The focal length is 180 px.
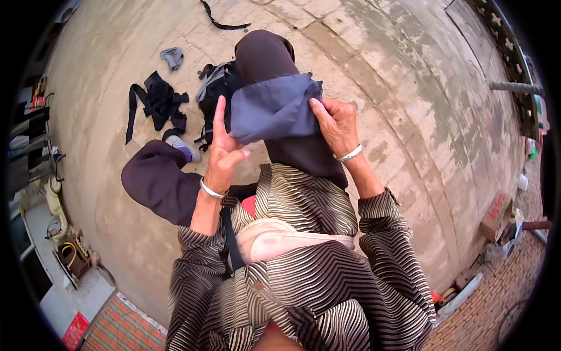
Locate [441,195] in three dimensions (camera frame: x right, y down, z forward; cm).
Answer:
(101.2, 12.1, 79.5)

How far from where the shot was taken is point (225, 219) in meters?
0.367

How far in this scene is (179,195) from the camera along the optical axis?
1.255 feet

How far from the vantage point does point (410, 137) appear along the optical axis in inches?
28.43

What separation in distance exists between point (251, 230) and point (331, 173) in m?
0.188

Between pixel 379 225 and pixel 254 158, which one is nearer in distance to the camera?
pixel 379 225

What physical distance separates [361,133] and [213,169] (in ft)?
2.285

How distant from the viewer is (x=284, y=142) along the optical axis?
31.8 cm

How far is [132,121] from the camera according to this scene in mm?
743

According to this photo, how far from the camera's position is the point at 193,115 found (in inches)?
29.03

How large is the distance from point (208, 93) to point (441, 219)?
154.3 cm

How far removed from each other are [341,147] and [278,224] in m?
0.170

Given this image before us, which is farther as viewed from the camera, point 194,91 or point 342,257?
point 194,91

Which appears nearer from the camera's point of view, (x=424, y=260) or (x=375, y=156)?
(x=375, y=156)

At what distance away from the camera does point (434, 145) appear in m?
0.718

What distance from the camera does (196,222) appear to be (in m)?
0.304

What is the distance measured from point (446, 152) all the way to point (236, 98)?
113.7 cm

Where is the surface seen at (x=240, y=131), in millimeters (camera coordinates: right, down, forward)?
(-70, -75, 289)

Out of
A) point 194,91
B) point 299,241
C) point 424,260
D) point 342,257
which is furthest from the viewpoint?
point 424,260

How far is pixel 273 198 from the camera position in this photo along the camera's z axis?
33.6 centimetres

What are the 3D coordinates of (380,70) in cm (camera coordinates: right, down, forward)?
(45.9, -49.4, 63.8)

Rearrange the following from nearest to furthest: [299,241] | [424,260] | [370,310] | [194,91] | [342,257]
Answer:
1. [370,310]
2. [342,257]
3. [299,241]
4. [194,91]
5. [424,260]

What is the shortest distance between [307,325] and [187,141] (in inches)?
33.39
